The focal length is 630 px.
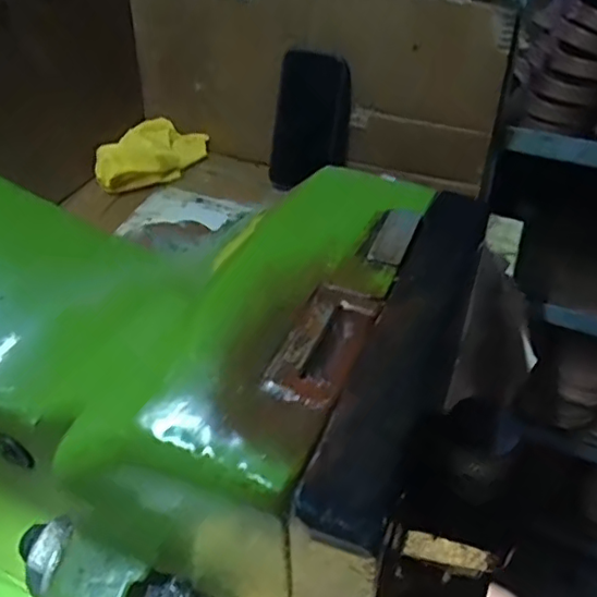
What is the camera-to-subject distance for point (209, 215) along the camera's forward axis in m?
0.779

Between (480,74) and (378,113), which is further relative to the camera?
(378,113)

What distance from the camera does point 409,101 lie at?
0.765 meters

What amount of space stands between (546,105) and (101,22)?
0.552m

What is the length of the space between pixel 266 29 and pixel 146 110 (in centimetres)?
22.7

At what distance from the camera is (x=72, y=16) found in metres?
0.749

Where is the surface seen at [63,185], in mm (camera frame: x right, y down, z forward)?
(-294, -141, 789)

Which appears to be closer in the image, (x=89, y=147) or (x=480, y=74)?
(x=480, y=74)

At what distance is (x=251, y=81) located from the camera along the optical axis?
843 mm

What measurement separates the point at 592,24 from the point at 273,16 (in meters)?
0.362

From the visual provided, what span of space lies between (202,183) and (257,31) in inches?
8.07

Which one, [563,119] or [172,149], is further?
[172,149]

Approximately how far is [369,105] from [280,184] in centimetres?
15.4

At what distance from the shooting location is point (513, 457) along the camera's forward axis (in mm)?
1023

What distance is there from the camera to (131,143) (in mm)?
810

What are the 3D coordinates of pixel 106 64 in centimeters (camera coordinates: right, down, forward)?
(-24.8, -30.2, 81.5)

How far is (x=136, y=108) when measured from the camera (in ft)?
2.927

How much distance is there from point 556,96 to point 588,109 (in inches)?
1.50

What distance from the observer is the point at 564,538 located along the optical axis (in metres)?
1.096

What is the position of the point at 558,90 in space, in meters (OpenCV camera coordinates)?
(0.292, -0.233, 0.709)

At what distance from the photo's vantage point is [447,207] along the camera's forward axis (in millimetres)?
767
